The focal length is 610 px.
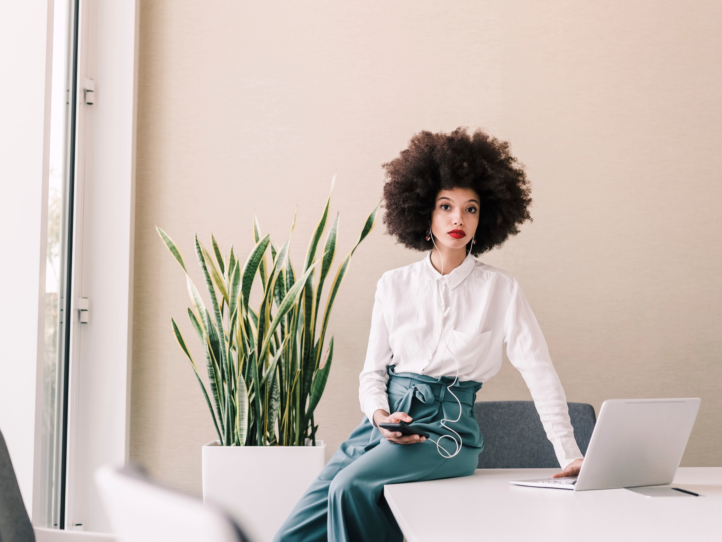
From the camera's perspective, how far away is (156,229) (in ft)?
8.47

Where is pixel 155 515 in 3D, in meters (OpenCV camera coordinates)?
(-0.18, 0.21, 0.52)

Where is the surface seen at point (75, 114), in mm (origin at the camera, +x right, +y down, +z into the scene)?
(-1128, -620, 2433)

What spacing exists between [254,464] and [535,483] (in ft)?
3.41

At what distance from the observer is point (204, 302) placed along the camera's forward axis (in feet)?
8.52

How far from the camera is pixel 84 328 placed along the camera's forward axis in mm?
2464

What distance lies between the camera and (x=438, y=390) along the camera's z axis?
5.46ft

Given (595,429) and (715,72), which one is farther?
(715,72)

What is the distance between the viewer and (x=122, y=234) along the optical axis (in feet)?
8.19

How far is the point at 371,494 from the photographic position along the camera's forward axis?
4.60ft

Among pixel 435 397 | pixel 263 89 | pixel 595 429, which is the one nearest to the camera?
pixel 595 429

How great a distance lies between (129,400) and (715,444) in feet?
8.12

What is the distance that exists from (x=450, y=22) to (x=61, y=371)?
2.16 meters

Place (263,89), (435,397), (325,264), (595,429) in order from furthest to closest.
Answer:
(263,89)
(325,264)
(435,397)
(595,429)

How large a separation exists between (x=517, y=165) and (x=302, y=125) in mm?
948

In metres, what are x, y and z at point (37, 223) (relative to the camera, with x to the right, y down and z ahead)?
(-1.02, -0.15, 1.95)

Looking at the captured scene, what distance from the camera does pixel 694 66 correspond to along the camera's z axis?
2.71m

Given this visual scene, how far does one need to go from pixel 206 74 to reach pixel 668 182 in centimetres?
206

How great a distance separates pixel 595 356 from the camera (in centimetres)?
261

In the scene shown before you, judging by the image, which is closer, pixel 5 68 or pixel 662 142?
pixel 5 68

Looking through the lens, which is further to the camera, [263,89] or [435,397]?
[263,89]

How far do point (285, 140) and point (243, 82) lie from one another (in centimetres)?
31

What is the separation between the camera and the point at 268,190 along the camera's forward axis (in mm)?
2629
